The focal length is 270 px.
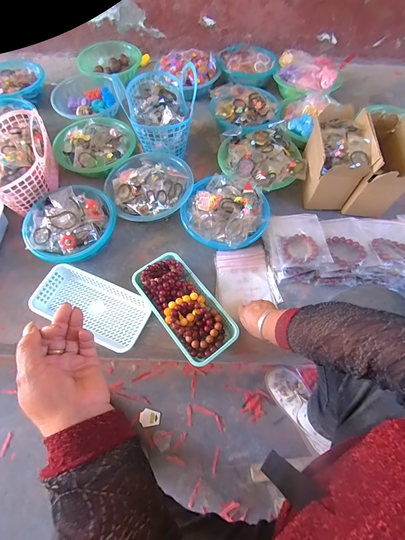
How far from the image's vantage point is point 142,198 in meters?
0.727

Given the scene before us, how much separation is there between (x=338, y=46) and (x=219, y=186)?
3.080 feet

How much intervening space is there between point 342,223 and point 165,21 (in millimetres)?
1052

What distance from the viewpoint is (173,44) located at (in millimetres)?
1124

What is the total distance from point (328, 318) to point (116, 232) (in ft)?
1.930

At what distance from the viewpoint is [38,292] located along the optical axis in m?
0.626

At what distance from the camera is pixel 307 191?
766 millimetres

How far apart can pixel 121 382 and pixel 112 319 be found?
0.228m

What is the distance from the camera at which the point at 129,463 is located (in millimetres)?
243

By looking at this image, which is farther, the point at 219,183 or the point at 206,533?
the point at 219,183

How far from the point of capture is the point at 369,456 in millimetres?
248

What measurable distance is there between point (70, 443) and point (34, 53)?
151.4 centimetres

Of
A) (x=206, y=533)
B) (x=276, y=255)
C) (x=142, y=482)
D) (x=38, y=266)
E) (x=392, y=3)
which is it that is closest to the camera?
(x=142, y=482)

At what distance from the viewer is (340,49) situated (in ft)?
3.661

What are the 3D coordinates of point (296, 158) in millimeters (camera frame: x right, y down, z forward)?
(274, -328, 793)

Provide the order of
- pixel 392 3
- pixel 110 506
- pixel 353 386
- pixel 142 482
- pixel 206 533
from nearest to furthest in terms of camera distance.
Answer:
pixel 110 506
pixel 142 482
pixel 206 533
pixel 353 386
pixel 392 3

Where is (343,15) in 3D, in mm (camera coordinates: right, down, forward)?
(537, -968, 1028)

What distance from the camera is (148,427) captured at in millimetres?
709

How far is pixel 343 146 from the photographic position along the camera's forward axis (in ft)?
2.197

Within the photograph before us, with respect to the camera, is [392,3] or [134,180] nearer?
[134,180]

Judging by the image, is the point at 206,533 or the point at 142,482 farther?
the point at 206,533

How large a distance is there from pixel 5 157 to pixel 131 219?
1.126ft

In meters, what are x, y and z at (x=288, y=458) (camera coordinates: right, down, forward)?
(0.217, 0.472, 0.678)
